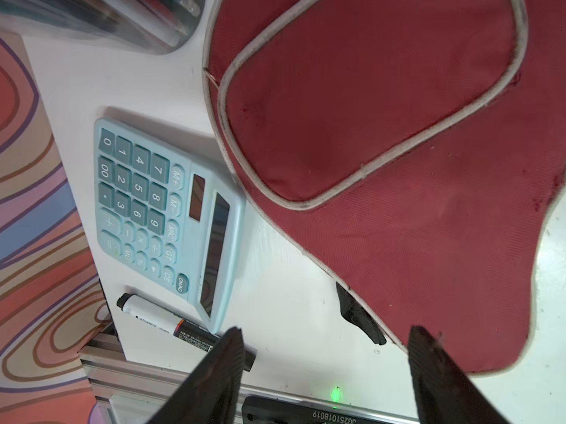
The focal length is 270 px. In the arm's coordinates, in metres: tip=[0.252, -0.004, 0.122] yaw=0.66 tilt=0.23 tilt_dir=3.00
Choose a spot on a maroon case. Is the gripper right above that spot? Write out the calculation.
Maroon case: at (413, 126)
Going straight down, the gripper lands at: (346, 224)
Gap right in the image ≈ 0.040 m
Gap up in the image ≈ 0.066 m
Image right, in the arm's axes = (cos(yaw), sin(yaw)) = (cos(0.66), sin(0.66)) = (0.790, 0.613)
Image up, in the arm's axes = (-sin(yaw), cos(yaw)) = (-0.613, 0.790)
Move = gap right · image right + gap up · image up = 0.040 · (0.790, 0.613) + 0.066 · (-0.613, 0.790) = (-0.009, 0.077) m
New position = tip + move = (0.252, -0.004) + (-0.009, 0.077) = (0.243, 0.073) m
Length of the move = √((-0.009)² + 0.077²) = 0.078 m
Lined up (within 0.02 m)? 0.078 ≥ 0.02, so no
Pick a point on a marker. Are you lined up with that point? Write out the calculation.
Marker: at (163, 319)
Going straight down, the gripper lands at: (346, 224)
Gap right in the image ≈ -0.181 m
Gap up in the image ≈ -0.113 m
Image right, in the arm's axes = (cos(yaw), sin(yaw)) = (cos(0.66), sin(0.66)) = (0.790, 0.613)
Image up, in the arm's axes = (-sin(yaw), cos(yaw)) = (-0.613, 0.790)
Move = gap right · image right + gap up · image up = -0.181 · (0.790, 0.613) + (-0.113) · (-0.613, 0.790) = (-0.074, -0.200) m
New position = tip + move = (0.252, -0.004) + (-0.074, -0.200) = (0.178, -0.204) m
Length of the move = √((-0.074)² + (-0.200)²) = 0.213 m
Lined up (within 0.02 m)? 0.213 ≥ 0.02, so no
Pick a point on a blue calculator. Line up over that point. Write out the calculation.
Blue calculator: at (163, 216)
Going straight down, the gripper lands at: (346, 224)
Gap right in the image ≈ -0.141 m
Gap up in the image ≈ 0.001 m
Image right, in the arm's axes = (cos(yaw), sin(yaw)) = (cos(0.66), sin(0.66)) = (0.790, 0.613)
Image up, in the arm's axes = (-sin(yaw), cos(yaw)) = (-0.613, 0.790)
Move = gap right · image right + gap up · image up = -0.141 · (0.790, 0.613) + 0.001 · (-0.613, 0.790) = (-0.112, -0.086) m
New position = tip + move = (0.252, -0.004) + (-0.112, -0.086) = (0.140, -0.090) m
Length of the move = √((-0.112)² + (-0.086)²) = 0.141 m
Lined up before moving (within 0.02 m)? 0.141 ≥ 0.02, so no
